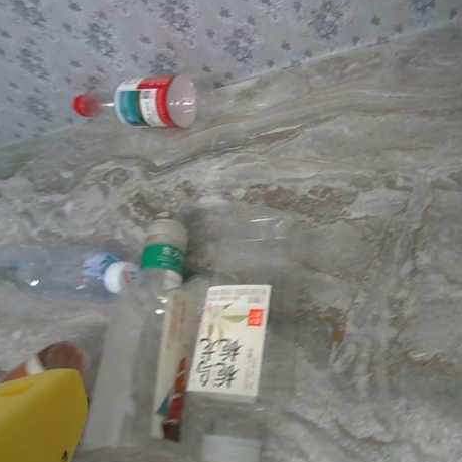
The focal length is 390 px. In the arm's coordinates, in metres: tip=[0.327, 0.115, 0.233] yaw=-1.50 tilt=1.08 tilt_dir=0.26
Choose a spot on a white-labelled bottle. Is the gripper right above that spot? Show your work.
White-labelled bottle: pixel (235, 341)
Where the gripper would land: (382, 461)
Gap right in the image ≈ -0.087 m
Gap up in the image ≈ 0.076 m
Image right, in the arm's axes = (cos(yaw), sin(yaw)) = (cos(-1.50), sin(-1.50)) = (0.071, -0.997)
Image up, in the arm's axes = (-sin(yaw), cos(yaw)) = (0.997, 0.071)
Move = gap right * image right + gap up * image up = -0.087 * (0.071, -0.997) + 0.076 * (0.997, 0.071) = (0.070, 0.092) m
Goal = tip + move = (0.327, 0.115) + (0.070, 0.092) = (0.397, 0.207) m
Length of the move = sqrt(0.070^2 + 0.092^2) = 0.116 m
Lined up (within 0.02 m)? 0.116 >= 0.02, so no
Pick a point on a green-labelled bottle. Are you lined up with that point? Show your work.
Green-labelled bottle: pixel (159, 261)
Where the gripper would land: (382, 461)
Gap right in the image ≈ -0.165 m
Gap up in the image ≈ 0.161 m
Image right, in the arm's axes = (cos(yaw), sin(yaw)) = (cos(-1.50), sin(-1.50)) = (0.071, -0.997)
Image up, in the arm's axes = (-sin(yaw), cos(yaw)) = (0.997, 0.071)
Move = gap right * image right + gap up * image up = -0.165 * (0.071, -0.997) + 0.161 * (0.997, 0.071) = (0.149, 0.176) m
Goal = tip + move = (0.327, 0.115) + (0.149, 0.176) = (0.476, 0.291) m
Length of the move = sqrt(0.149^2 + 0.176^2) = 0.231 m
Lined up (within 0.02 m)? 0.231 >= 0.02, so no
